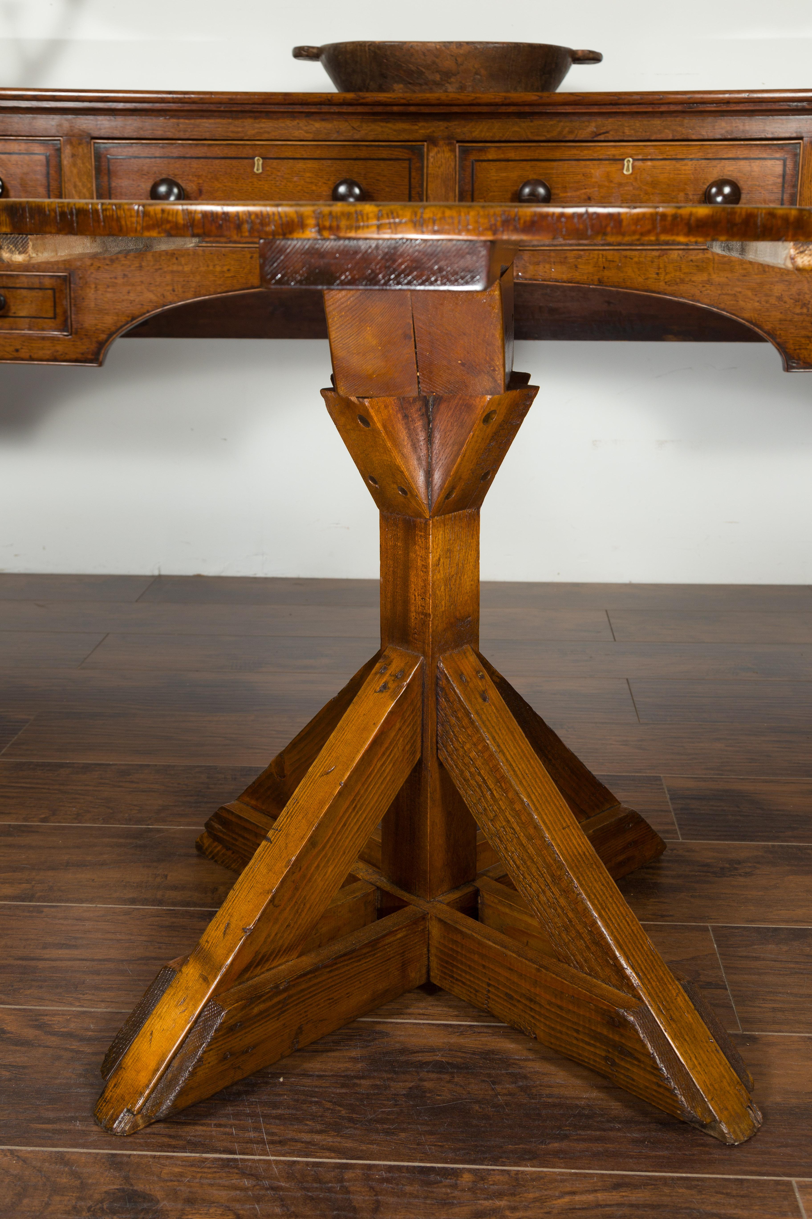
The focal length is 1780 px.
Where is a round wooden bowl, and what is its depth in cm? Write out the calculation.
Location: (445, 67)
Opposite edges: (293, 57), (598, 62)
Size in pixels = sqrt((598 - 293)^2 + (62 - 57)^2) = 305 px
Physical size: about 43.2 cm
Depth = focal length * physical size / size in pixels = 1780 * 43.2 / 305 = 252.1 cm
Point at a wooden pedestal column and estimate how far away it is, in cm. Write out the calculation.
Location: (425, 789)
Opposite edges: (419, 984), (449, 246)
Size in pixels = sqrt((449 - 419)^2 + (984 - 246)^2) = 739 px
Physical size: about 70.4 cm
Depth = focal length * physical size / size in pixels = 1780 * 70.4 / 739 = 169.6 cm
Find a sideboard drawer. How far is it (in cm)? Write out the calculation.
Location: (630, 172)
Opposite edges: (459, 174), (795, 170)
Size in pixels = sqrt((795 - 459)^2 + (174 - 170)^2) = 336 px
Physical size: about 46.0 cm
Depth = focal length * physical size / size in pixels = 1780 * 46.0 / 336 = 243.7 cm
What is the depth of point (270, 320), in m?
3.134
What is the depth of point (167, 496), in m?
3.245
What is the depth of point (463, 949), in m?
1.779
